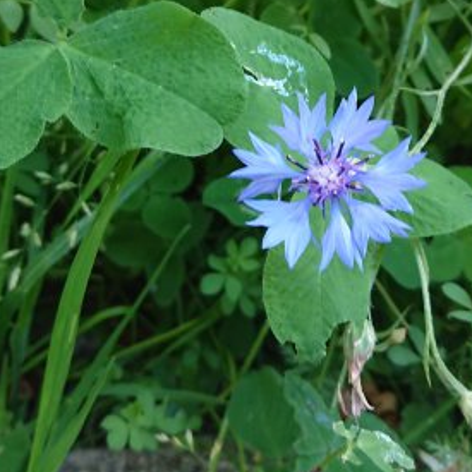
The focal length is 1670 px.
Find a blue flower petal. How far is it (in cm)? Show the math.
Position in the image: (284, 225)
Opposite edges: (265, 201), (302, 253)
Apparent span = sqrt((302 - 265)^2 + (253 - 201)^2) = 64 px
Actual span: about 1.3 cm
Distance = focal length * actual span / apparent span = 1670 * 1.3 / 64 = 33.9 cm
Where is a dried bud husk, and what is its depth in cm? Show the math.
Position in the image: (356, 366)
Opposite edges: (350, 416), (366, 318)
Apparent span = sqrt((366 - 350)^2 + (416 - 318)^2) = 99 px
Actual span: about 2.1 cm
Distance = focal length * actual span / apparent span = 1670 * 2.1 / 99 = 35.4 cm
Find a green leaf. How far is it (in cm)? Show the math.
Position in the image: (153, 81)
Opposite edges: (71, 67), (242, 95)
Apparent span = sqrt((242 - 71)^2 + (95 - 67)^2) = 173 px
Actual span: about 3.8 cm
Distance = focal length * actual span / apparent span = 1670 * 3.8 / 173 = 36.7 cm
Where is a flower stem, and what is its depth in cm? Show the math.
Position in the image: (429, 330)
Opposite edges: (414, 242), (457, 399)
Apparent span = sqrt((457 - 414)^2 + (399 - 242)^2) = 163 px
Actual span: about 3.4 cm
Distance = focal length * actual span / apparent span = 1670 * 3.4 / 163 = 34.8 cm
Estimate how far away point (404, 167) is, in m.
0.352
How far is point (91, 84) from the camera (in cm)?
37.3
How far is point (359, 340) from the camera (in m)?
0.358
